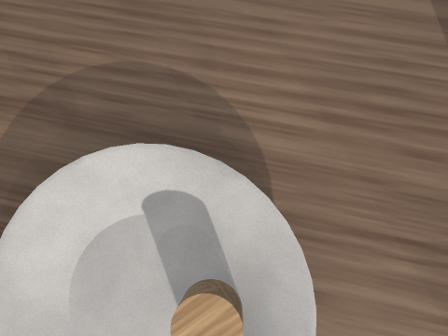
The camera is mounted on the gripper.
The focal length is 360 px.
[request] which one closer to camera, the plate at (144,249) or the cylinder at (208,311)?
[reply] cylinder
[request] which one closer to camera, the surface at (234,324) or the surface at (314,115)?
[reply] surface at (234,324)
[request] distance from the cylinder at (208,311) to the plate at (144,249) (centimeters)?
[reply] 5.1
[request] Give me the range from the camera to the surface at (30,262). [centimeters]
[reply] 18.0
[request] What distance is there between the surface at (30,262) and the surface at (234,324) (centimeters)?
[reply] 10.8
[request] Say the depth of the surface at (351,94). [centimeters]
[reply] 19.4
